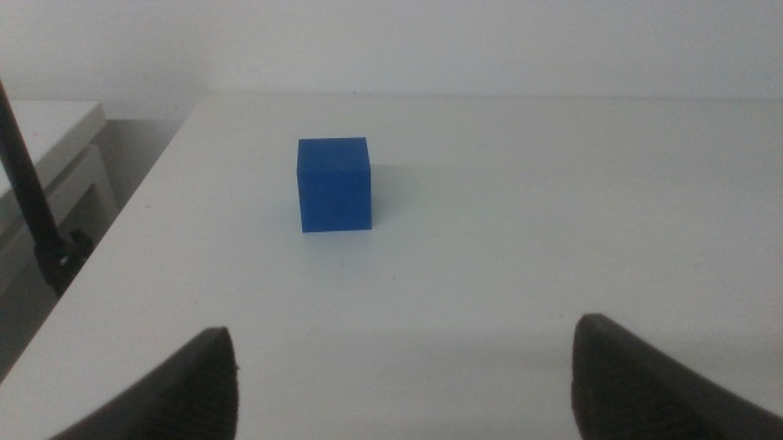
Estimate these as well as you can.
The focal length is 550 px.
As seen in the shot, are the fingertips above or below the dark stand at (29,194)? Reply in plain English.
In the shot, the fingertips are below the dark stand at (29,194).
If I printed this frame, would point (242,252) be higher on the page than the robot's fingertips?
Yes.
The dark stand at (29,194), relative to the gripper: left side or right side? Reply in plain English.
From what I can see, left.
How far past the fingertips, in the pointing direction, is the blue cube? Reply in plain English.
0.262 meters.
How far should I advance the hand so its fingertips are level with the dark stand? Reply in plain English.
Approx. 0.313 meters.
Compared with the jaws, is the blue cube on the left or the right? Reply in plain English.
left
